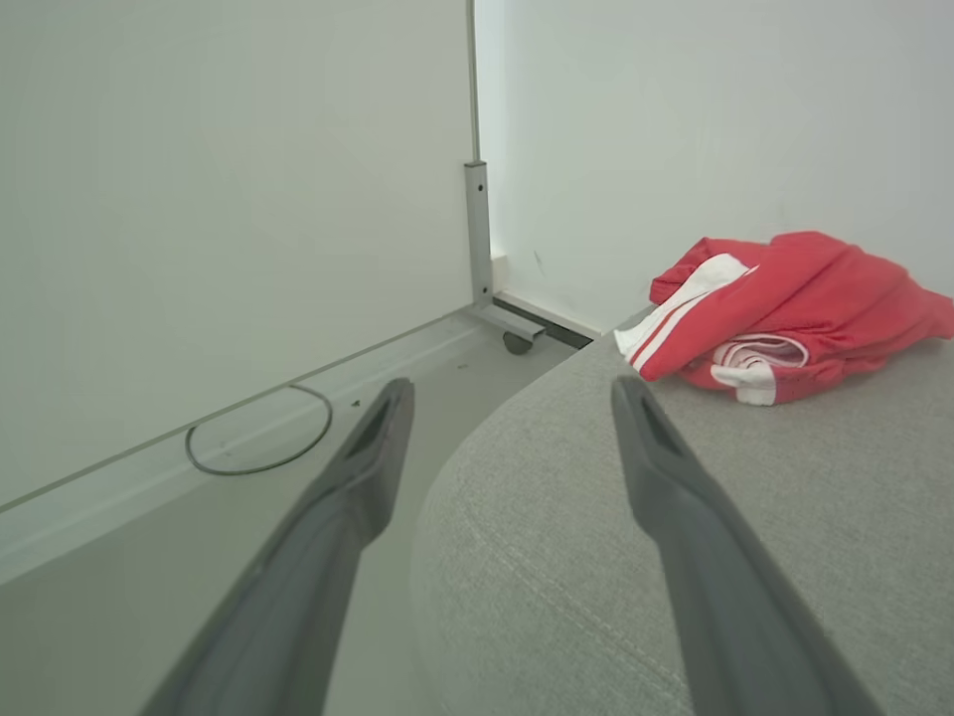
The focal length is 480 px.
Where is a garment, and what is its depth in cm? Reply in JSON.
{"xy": [786, 314], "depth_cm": 32.4}
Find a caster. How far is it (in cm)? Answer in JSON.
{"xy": [517, 344], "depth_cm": 105.6}
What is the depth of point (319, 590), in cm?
6.5
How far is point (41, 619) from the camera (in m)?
0.575
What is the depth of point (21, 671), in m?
0.520
